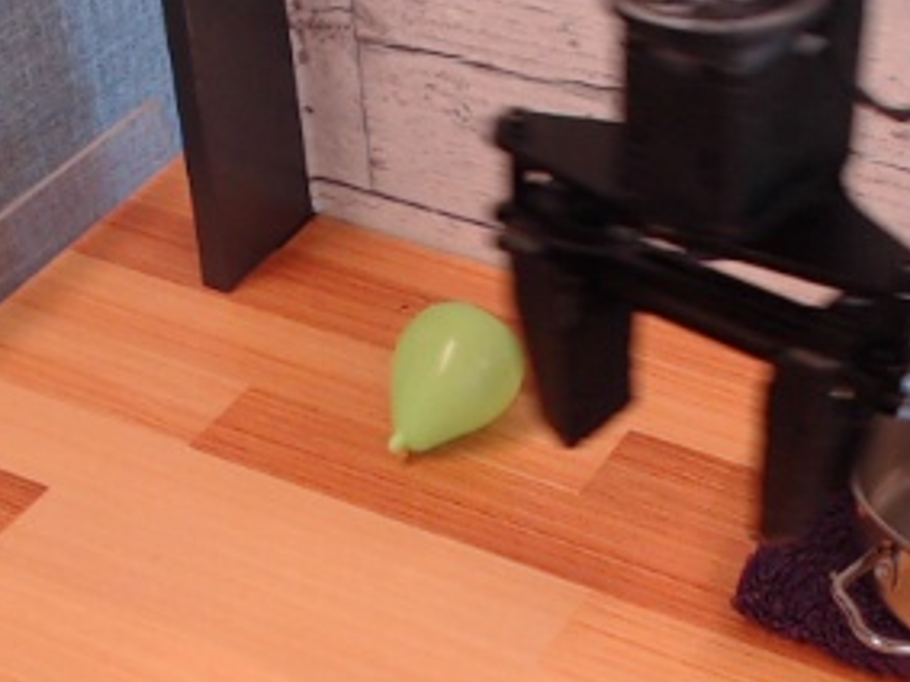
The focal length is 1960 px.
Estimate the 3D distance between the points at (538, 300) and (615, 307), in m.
0.024
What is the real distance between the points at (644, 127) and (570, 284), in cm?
4.8
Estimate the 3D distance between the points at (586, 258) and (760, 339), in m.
0.044
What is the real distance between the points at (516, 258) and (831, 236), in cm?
7.1
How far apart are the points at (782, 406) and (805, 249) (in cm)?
3.1
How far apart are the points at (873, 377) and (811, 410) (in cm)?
1.3
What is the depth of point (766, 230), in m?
0.375
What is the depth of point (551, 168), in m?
0.396
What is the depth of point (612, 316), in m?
0.429
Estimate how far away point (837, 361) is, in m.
0.370
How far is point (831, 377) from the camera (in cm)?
37.3
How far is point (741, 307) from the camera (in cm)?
38.9
